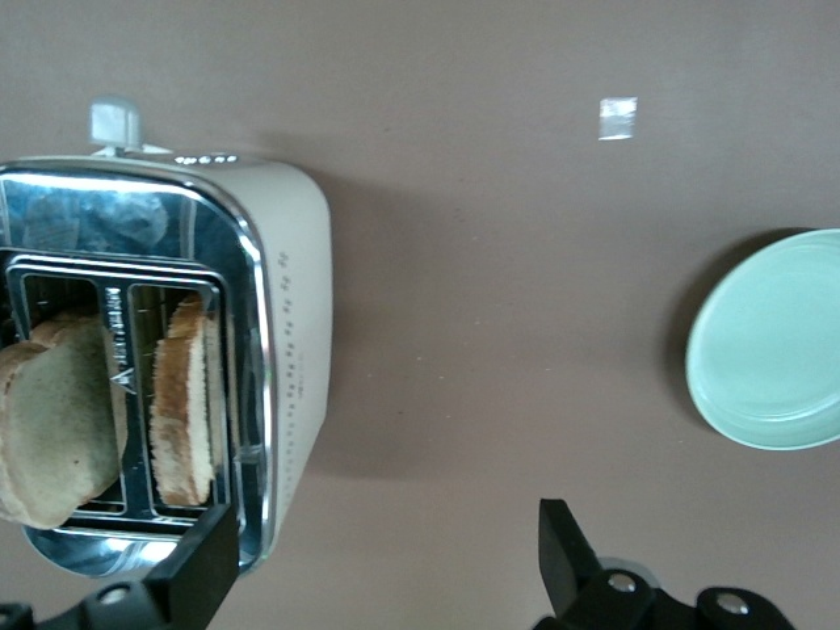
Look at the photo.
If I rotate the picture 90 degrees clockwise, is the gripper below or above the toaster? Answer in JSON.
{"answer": "below"}
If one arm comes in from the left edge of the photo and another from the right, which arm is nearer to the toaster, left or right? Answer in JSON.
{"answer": "left"}
